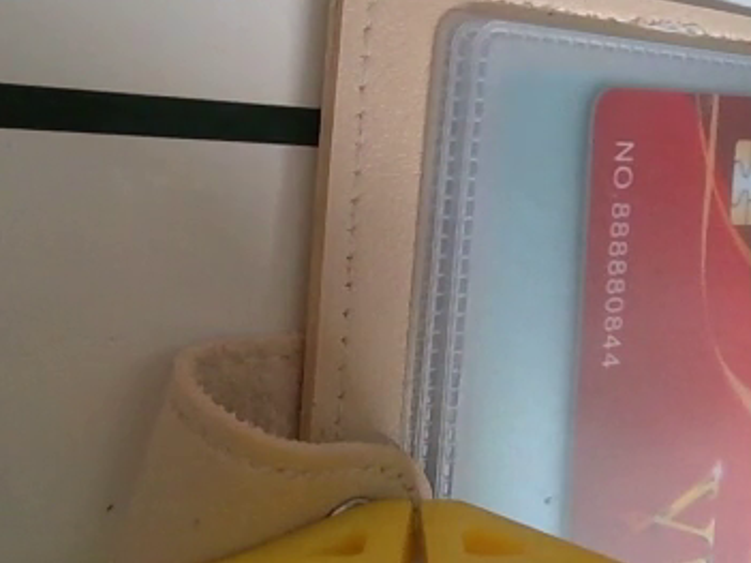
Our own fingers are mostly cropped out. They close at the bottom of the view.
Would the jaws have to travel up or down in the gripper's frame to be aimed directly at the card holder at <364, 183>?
Up
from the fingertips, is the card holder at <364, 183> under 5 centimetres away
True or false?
True
